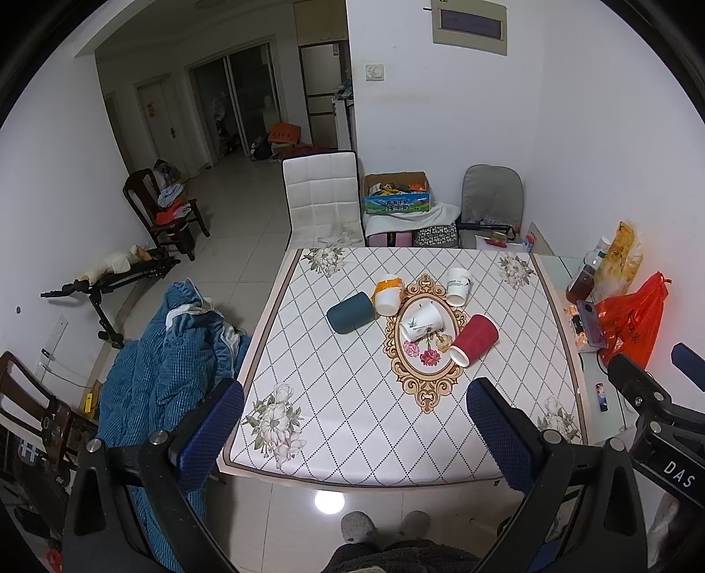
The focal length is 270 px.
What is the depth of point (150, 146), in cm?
261.4
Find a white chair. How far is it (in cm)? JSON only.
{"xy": [321, 203], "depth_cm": 143.9}
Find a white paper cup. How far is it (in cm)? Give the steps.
Location: (458, 287)
Edges: (457, 307), (459, 267)
Apparent size = √((459 - 457)² + (307 - 267)²) = 40 px
Actual size ≈ 11.1 cm
Distance from the camera = focal length · actual size / apparent size = 270 · 11.1 / 40 = 74.9 cm
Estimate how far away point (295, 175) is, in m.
1.328
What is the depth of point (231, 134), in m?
4.079
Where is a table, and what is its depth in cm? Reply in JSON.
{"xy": [352, 419], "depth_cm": 53.8}
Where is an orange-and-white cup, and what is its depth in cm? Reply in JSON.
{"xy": [387, 294], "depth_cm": 67.7}
